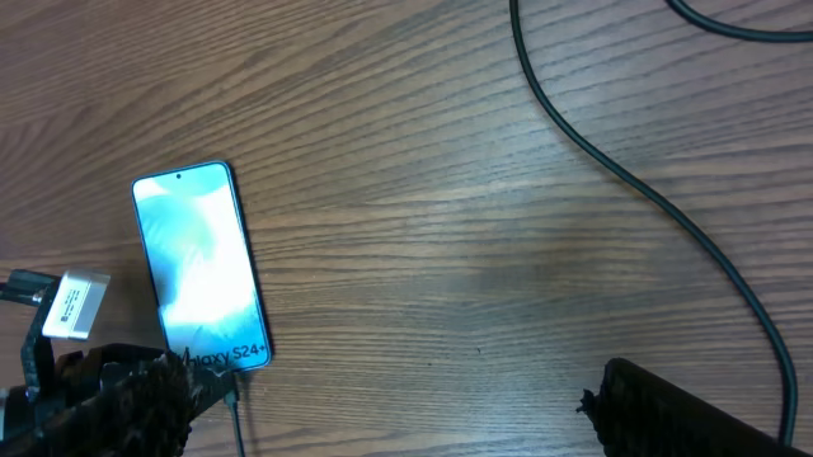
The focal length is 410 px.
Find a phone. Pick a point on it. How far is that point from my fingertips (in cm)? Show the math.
Where the fingertips would meet: at (401, 378), depth: about 9.5 cm
Phone: at (184, 197), depth: about 32.2 cm
Forward = object depth - fingertip depth = 32.2 - 9.5 = 22.7 cm
Right of the fingertips: about -17.1 cm
Down from the fingertips: about -5.8 cm
Distance = sqrt(forward^2 + right^2 + down^2) = sqrt(22.7^2 + (-17.1)^2 + (-5.8)^2) = 29.0 cm
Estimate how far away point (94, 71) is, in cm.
35.5
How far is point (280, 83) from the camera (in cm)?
29.7
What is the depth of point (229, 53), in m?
0.309
